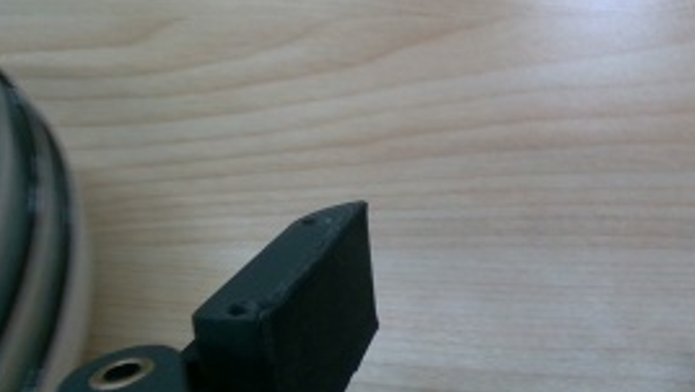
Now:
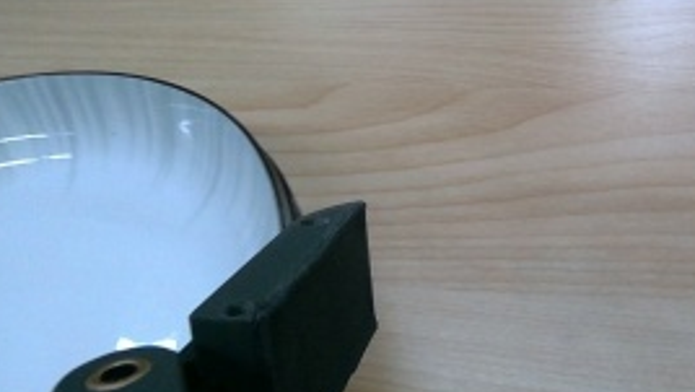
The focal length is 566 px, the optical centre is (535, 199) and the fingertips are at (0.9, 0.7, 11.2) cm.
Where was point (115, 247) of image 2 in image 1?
out of view
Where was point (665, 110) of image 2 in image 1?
[551, 36]
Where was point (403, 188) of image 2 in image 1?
[239, 133]
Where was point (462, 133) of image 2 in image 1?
[316, 69]
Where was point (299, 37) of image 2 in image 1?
out of view
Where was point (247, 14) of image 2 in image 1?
out of view
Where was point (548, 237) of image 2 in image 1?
[406, 183]
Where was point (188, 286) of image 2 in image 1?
out of view
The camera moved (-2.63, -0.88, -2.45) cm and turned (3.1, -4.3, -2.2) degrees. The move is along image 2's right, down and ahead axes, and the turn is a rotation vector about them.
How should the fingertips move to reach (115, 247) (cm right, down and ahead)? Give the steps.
Same point in image 1: out of view, so can't triangulate
Estimated depth ≈ 15.8 cm
Right of the camera ≈ -11.9 cm
Down from the camera ≈ 1.4 cm
Offset = (right, down, depth) - fingertips = (-11.9, 1.4, 15.8) - (0.9, 0.7, 11.2) = (-12.8, 0.7, 4.6) cm
If I closed now, would that point be between the fingertips? no
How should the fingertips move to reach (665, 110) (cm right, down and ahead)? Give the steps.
Same point in image 1: (551, 36)
Lens distortion: small
Without the rotation = (551, 36) rotated by (-3.1, 4.3, 2.2) degrees = (599, 69)
Parallax in x = 599 - 665 = -66 px
Pixels from centre = 599 - 535 = 64 px
Depth = (focal length × move right - pixels from centre × move ahead) / parallax = (566 × (-2.63) - 64 × (-2.45)) / (-66) = (-1488.58 - (-156.8)) / (-66) = -1331.78 / (-66) = 20.2 cm
Right of the camera = (x - centre x) × depth / focal length = (665 - 535) × 20.2 / 566 = 4.6 cm
Down from the camera = (y - centre y) × depth / focal length = (110 - 199) × 20.2 / 566 = -3.2 cm
Offset = (right, down, depth) - fingertips = (4.6, -3.2, 20.2) - (0.9, 0.7, 11.2) = (3.7, -3.9, 9.0) cm
If I closed now, would that point be between the fingertips? no
